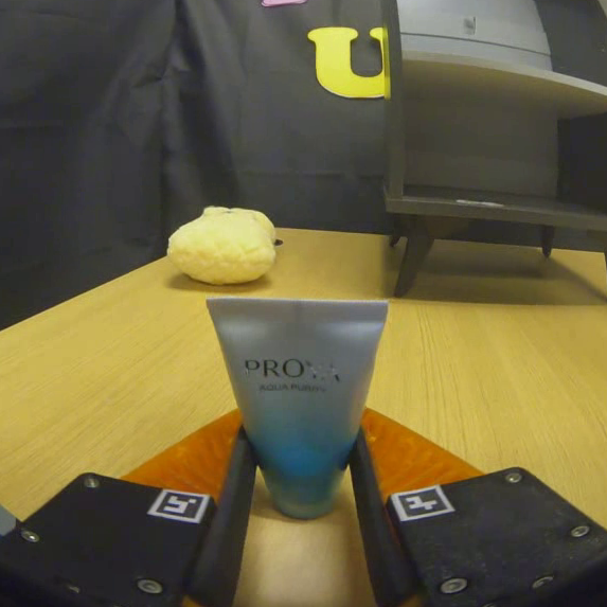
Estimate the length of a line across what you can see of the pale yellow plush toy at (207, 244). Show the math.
Real size ≈ 13.4 cm
Edge pixels: (168, 242), (276, 250)
Size in pixels = √((276 - 168)² + (250 - 242)²) = 108 px
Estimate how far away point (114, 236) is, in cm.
79.0
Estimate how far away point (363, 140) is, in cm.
85.7
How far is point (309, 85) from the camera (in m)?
0.86
